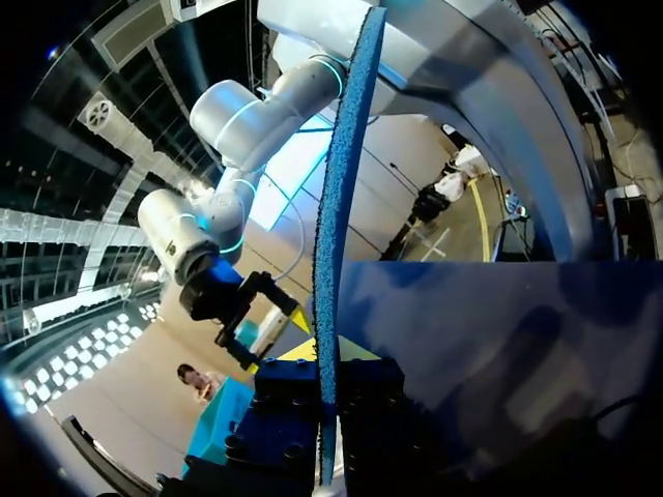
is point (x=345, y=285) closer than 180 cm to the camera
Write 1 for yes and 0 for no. 1
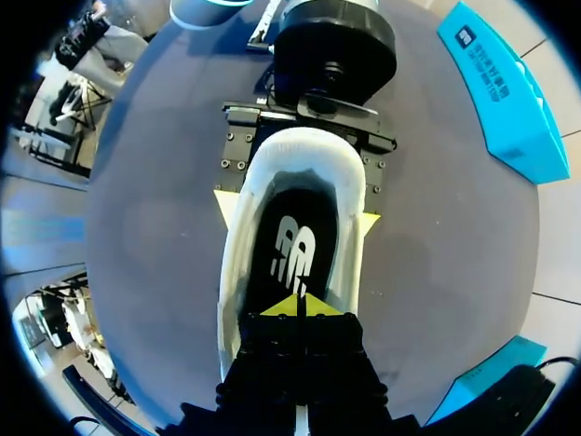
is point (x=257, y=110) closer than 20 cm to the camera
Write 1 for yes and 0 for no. 1
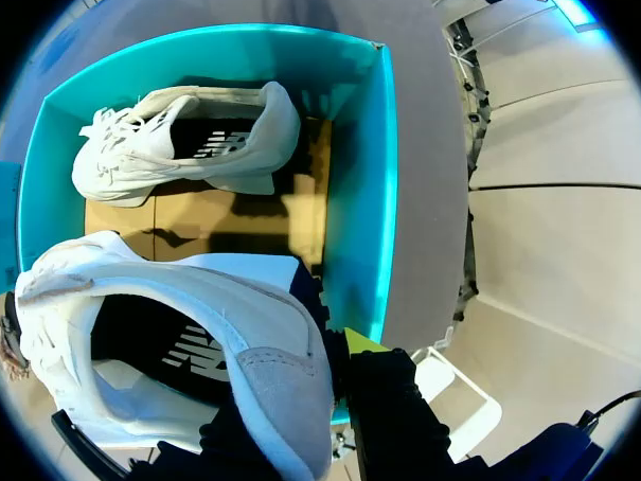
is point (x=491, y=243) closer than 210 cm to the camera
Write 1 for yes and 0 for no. 1
